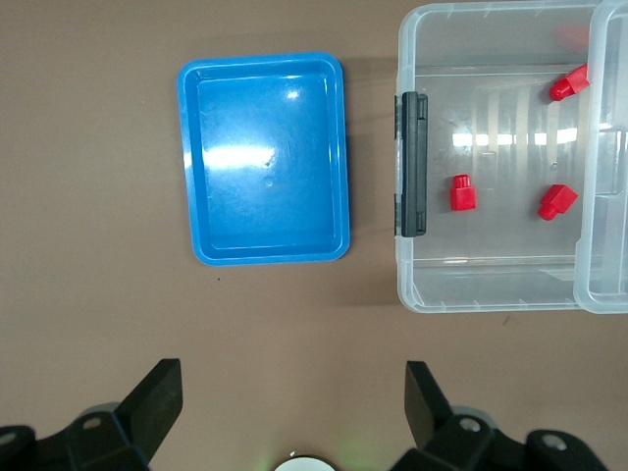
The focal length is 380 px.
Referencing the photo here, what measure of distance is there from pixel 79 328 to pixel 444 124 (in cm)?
73.9

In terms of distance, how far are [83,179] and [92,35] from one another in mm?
234

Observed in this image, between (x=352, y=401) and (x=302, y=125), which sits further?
(x=352, y=401)

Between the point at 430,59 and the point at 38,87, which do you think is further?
the point at 38,87

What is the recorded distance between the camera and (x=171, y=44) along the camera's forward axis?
2.021 ft

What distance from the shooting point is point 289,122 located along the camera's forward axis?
632 mm

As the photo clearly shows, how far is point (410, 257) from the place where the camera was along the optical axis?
1.625 feet

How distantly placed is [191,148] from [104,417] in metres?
0.567

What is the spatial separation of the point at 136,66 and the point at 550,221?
0.745 meters

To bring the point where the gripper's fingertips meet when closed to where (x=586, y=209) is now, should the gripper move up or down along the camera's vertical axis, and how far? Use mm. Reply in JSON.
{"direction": "up", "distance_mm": 100}

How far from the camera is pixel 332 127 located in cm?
62.1

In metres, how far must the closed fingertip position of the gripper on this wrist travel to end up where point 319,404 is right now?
0.598

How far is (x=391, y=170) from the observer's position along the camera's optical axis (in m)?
0.643

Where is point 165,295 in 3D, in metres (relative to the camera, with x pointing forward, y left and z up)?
(0.681, 0.273, -0.101)

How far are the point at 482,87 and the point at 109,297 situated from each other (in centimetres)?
73.9

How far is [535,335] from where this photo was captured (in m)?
0.683

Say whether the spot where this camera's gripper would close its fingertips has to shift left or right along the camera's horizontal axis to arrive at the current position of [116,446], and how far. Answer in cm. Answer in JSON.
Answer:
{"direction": "left", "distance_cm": 3.8}

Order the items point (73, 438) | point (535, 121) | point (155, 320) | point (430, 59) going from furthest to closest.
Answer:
point (155, 320), point (535, 121), point (430, 59), point (73, 438)

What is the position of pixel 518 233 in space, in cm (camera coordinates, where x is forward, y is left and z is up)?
(65.5, -34.9, 1.2)

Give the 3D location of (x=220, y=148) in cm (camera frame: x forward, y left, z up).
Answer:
(64.0, 16.3, 15.3)

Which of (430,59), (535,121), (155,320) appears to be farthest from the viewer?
(155,320)

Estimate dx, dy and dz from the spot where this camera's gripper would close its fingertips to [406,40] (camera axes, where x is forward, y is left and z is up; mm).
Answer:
(292, -119, 303)

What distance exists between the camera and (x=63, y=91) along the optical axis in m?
0.629

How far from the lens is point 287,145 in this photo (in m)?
0.638

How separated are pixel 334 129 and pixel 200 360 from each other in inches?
18.78

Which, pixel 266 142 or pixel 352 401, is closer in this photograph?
pixel 266 142

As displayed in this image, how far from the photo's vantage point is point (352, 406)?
2.324ft
